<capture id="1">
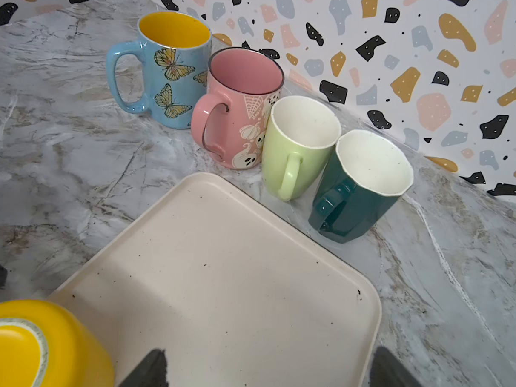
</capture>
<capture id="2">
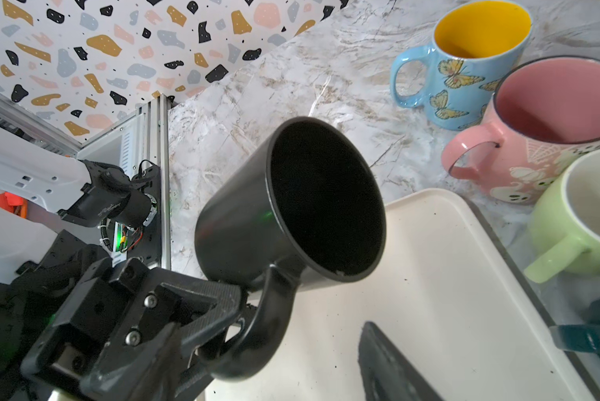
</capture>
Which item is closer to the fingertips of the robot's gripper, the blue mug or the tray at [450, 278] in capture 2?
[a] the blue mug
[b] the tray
[b]
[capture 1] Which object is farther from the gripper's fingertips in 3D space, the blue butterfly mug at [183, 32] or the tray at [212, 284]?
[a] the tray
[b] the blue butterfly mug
[b]
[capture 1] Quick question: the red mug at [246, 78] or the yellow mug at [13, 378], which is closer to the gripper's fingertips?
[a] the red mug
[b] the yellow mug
[b]
